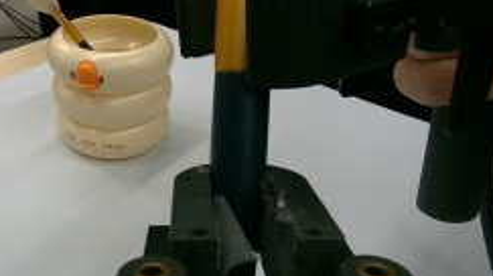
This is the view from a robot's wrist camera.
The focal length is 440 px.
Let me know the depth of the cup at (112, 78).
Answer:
It's about 0.331 metres away.
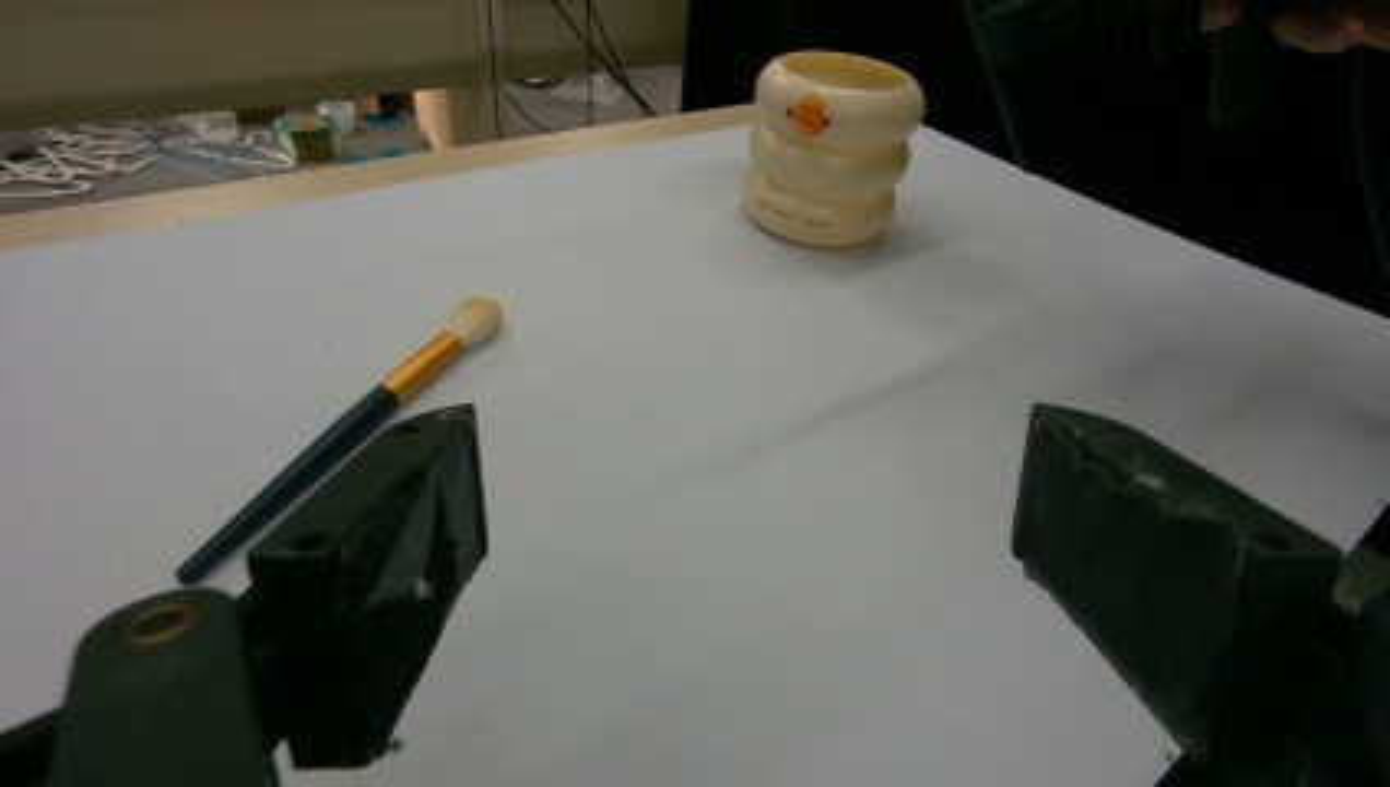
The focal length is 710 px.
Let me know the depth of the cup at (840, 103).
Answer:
It's about 0.399 metres away.
